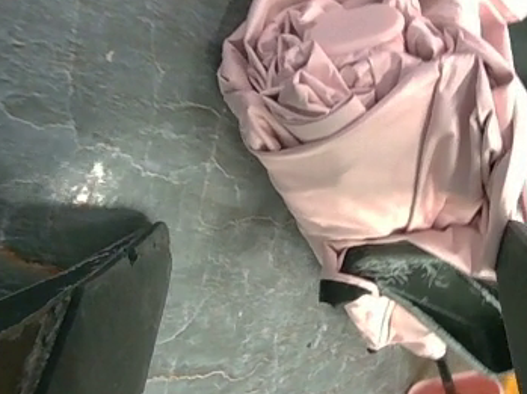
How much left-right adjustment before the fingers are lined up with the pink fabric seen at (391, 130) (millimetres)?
right: 15 millimetres
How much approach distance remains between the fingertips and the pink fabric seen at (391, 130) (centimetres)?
1.3 centimetres
